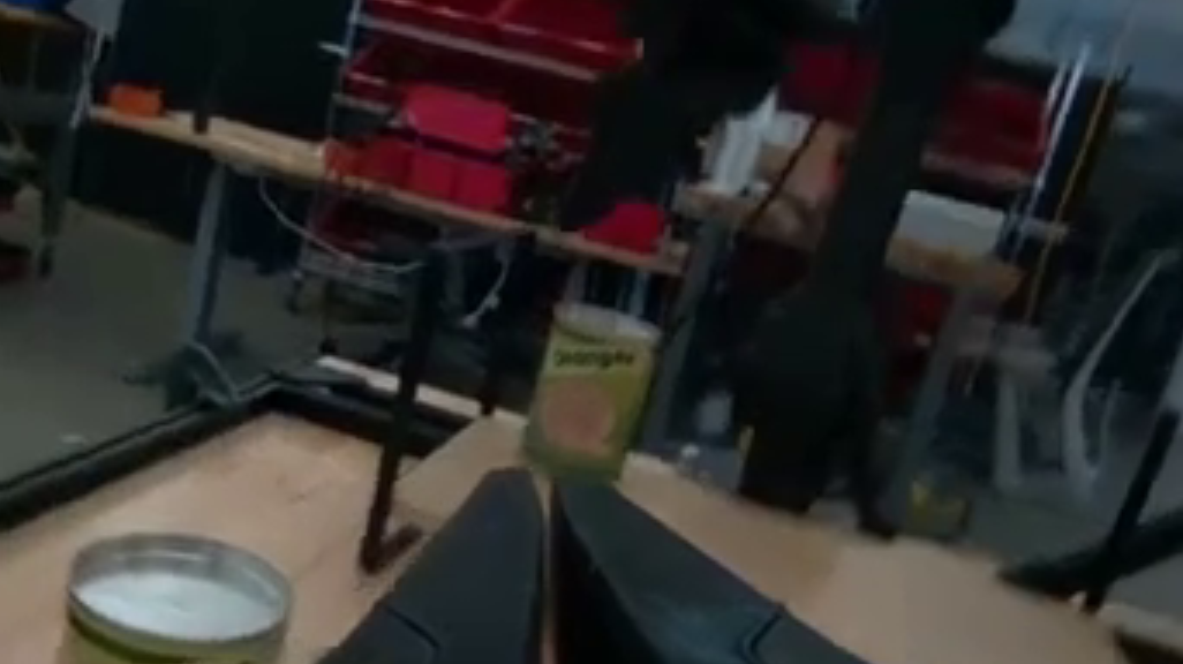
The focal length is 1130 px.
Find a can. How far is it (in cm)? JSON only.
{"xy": [178, 600], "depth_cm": 33.3}
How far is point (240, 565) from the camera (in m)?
0.36
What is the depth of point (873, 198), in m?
0.71
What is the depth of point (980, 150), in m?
4.36
